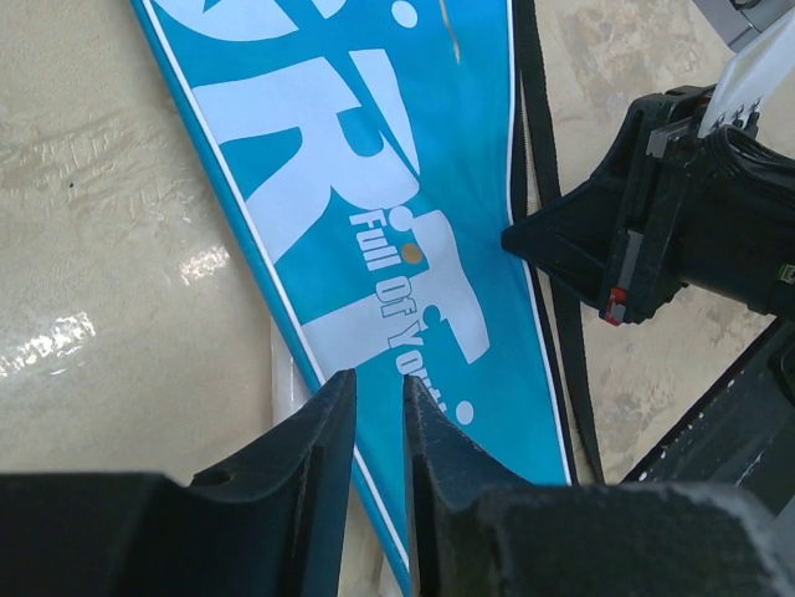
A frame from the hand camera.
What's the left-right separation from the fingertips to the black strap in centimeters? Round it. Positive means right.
9

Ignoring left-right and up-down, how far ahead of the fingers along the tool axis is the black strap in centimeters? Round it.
27

